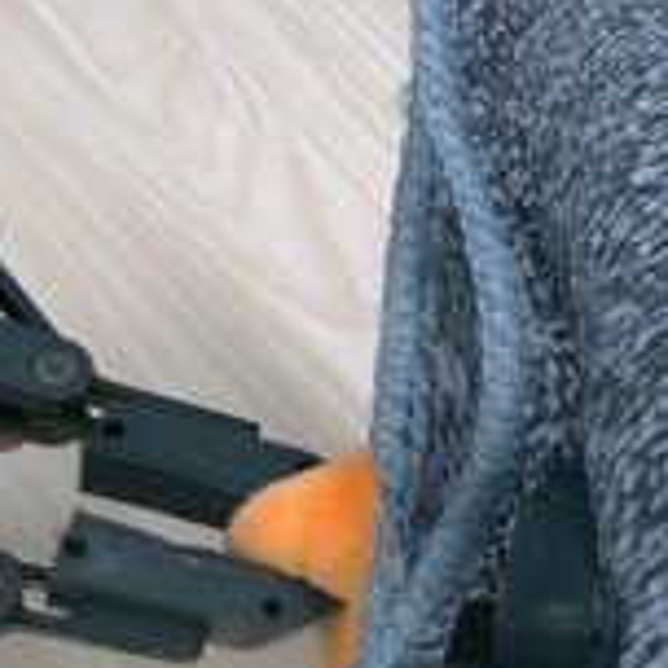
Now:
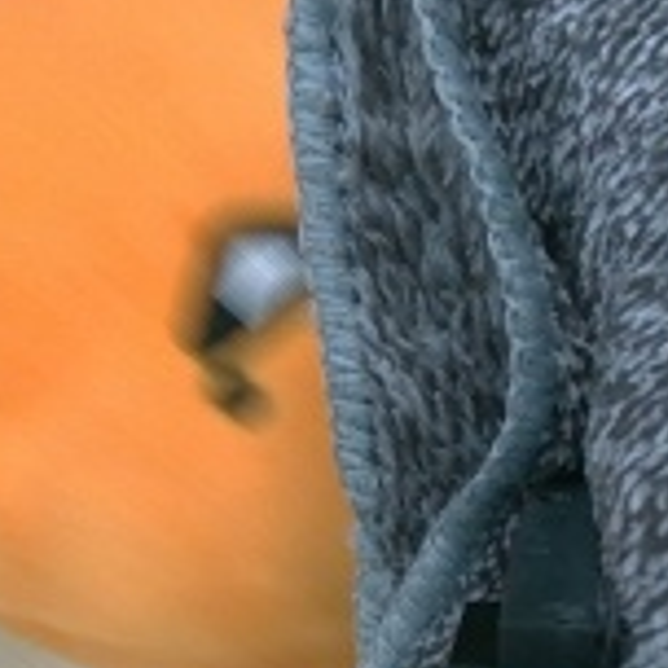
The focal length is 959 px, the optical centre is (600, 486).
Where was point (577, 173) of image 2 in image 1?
moved
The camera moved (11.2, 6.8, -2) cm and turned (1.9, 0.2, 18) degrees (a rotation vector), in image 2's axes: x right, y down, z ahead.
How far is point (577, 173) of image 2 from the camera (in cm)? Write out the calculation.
In image 1: it moved, so can't triangulate
Estimated depth ≈ 9.1 cm
